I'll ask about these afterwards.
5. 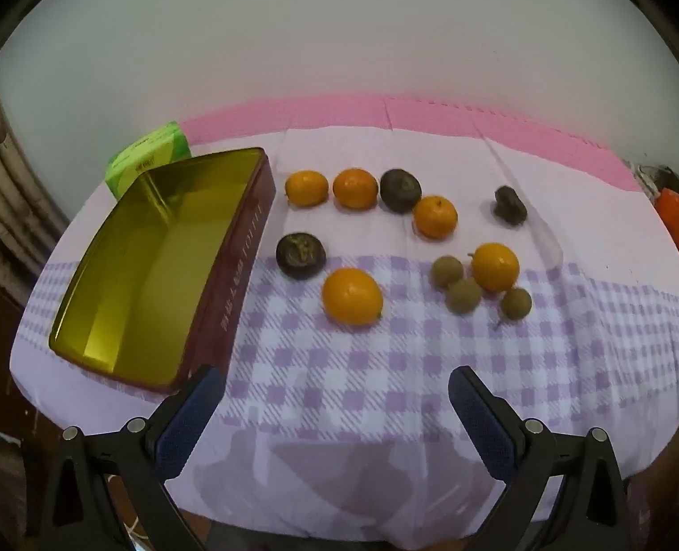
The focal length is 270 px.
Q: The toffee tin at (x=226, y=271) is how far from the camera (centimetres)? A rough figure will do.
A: ~17 centimeters
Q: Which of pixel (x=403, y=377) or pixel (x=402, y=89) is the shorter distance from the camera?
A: Pixel (x=403, y=377)
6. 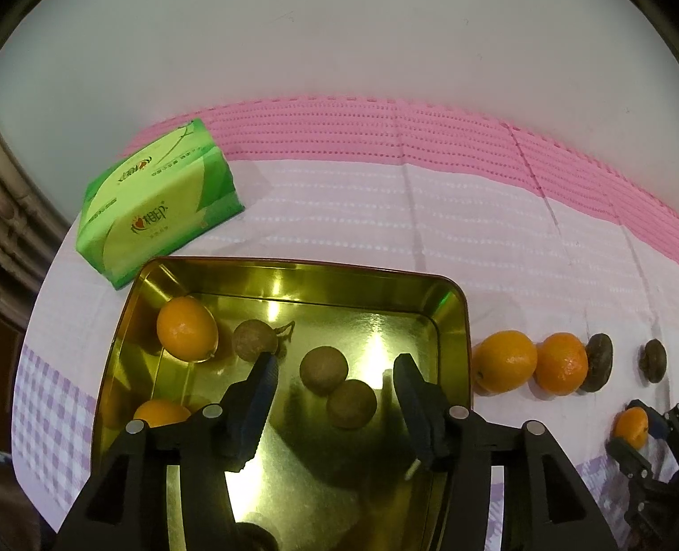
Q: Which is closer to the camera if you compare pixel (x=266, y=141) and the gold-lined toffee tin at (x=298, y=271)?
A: The gold-lined toffee tin at (x=298, y=271)
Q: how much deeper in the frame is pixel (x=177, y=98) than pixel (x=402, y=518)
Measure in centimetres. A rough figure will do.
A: ~20 centimeters
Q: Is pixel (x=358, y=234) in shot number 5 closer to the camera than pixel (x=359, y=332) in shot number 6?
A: No
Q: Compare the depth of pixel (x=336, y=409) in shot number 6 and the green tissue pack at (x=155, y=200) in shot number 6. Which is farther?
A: The green tissue pack at (x=155, y=200) in shot number 6
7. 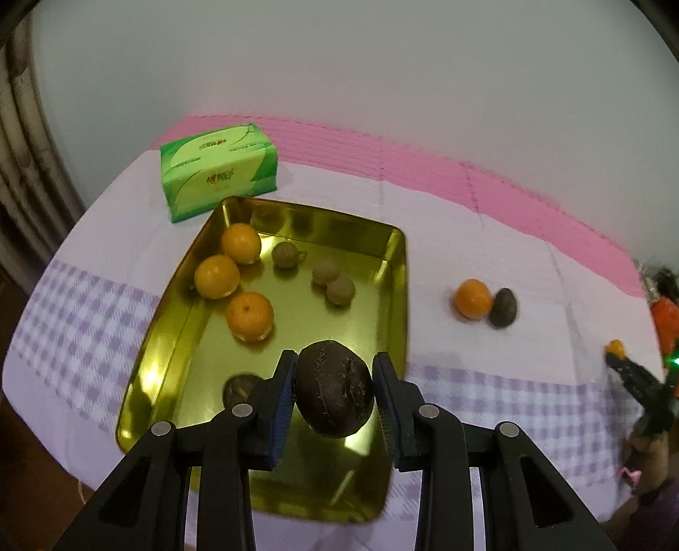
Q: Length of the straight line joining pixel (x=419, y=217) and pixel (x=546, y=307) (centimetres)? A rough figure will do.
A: ~21 centimeters
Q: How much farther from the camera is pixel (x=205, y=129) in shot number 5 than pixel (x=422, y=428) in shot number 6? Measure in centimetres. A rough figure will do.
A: 35 centimeters
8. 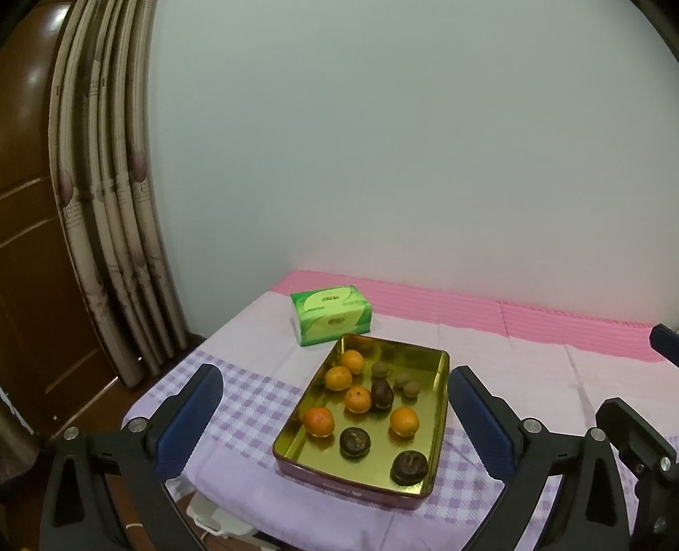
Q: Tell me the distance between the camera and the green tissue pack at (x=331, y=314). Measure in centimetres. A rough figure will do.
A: ~47 centimeters
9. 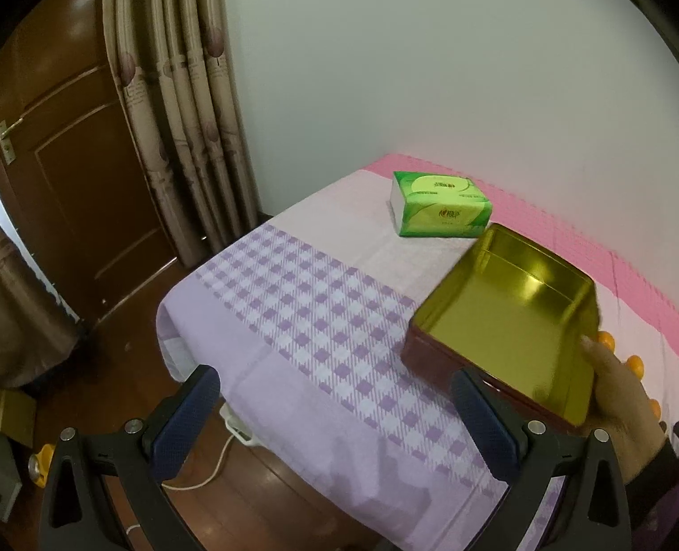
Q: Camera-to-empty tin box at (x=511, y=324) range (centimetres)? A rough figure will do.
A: ~26 centimeters
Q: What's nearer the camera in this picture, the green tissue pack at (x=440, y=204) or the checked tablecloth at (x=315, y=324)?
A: The checked tablecloth
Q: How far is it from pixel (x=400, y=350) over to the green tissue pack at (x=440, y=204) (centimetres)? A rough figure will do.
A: ~20 centimeters
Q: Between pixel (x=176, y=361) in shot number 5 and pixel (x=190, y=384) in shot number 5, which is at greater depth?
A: Pixel (x=176, y=361) in shot number 5
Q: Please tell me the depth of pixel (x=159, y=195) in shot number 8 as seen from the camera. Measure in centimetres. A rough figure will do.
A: ~90 centimeters
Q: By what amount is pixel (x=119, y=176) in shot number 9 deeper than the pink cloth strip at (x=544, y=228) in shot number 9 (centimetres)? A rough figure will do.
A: ~33 centimeters
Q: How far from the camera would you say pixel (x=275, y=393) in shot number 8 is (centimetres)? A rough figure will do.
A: ~37 centimeters
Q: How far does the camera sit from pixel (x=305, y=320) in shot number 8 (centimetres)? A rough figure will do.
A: ~46 centimeters
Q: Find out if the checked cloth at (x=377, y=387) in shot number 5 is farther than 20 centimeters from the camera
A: No
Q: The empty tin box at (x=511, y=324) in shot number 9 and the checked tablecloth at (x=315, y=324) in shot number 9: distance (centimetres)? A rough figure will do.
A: ~22 centimeters
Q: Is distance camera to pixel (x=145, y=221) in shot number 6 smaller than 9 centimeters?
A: No
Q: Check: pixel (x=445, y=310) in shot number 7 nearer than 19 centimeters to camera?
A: No
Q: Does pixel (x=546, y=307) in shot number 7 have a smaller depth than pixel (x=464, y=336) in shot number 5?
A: No
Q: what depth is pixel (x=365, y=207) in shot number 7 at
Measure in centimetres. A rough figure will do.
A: ~33 centimeters
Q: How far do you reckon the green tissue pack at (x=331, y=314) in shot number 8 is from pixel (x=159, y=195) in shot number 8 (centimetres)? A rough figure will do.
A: ~92 centimeters
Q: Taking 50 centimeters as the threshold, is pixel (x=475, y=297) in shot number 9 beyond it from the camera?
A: No
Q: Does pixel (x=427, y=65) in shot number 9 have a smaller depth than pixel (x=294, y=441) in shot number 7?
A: No
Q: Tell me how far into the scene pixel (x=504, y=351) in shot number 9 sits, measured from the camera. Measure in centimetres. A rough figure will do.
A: ~24 centimeters
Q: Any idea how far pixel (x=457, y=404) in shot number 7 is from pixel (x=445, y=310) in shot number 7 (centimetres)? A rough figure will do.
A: ~9 centimeters
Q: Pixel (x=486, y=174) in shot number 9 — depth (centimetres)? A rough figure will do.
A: ~50 centimeters
